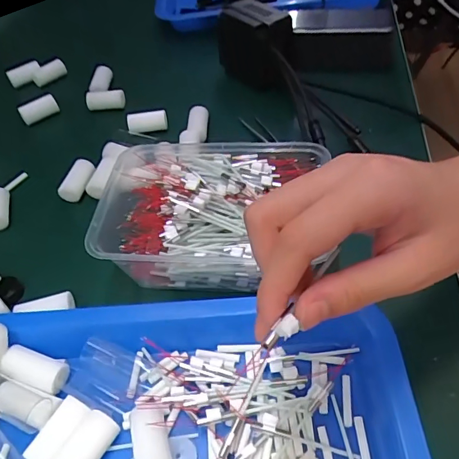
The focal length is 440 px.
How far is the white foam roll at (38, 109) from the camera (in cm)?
49.7
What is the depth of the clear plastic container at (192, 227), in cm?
34.1
